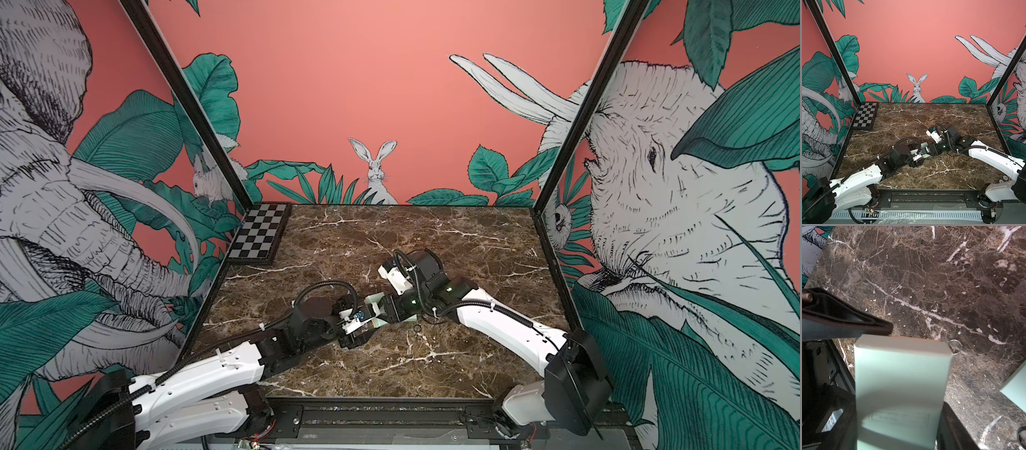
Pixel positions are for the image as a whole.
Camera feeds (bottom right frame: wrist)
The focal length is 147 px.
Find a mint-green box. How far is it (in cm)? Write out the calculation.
Location: (902, 385)
Edge pixels: (855, 394), (944, 394)
Apparent size = 944 - 855 = 89 px
Physical size ≈ 5.0 cm
Distance from the camera = focal length × physical size / apparent size = 147 × 5.0 / 89 = 8.3 cm
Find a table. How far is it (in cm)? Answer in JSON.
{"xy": [982, 271], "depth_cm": 22.3}
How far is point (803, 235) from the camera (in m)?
0.506
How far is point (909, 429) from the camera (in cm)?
8.7
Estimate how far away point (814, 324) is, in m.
0.085
